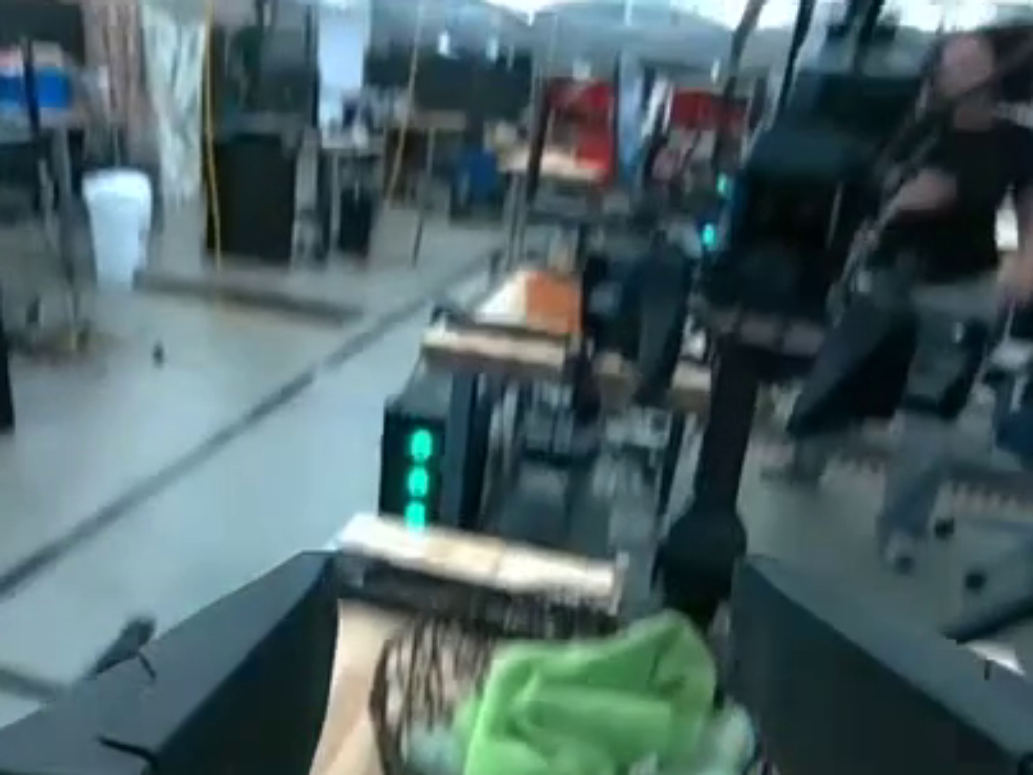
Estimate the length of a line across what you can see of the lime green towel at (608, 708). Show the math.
Actual span ≈ 19.2 cm
Endpoints: (455, 739), (713, 688)
Apparent span = sqrt((713 - 455)^2 + (739 - 688)^2) = 263 px
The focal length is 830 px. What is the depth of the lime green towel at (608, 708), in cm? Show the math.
Depth = focal length * actual span / apparent span = 830 * 19.2 / 263 = 60.6 cm
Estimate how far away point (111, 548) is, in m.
2.588
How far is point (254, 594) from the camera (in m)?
0.090
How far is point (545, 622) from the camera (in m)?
0.855
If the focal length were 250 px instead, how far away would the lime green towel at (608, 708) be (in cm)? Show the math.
Depth = focal length * actual span / apparent span = 250 * 19.2 / 263 = 18.3 cm
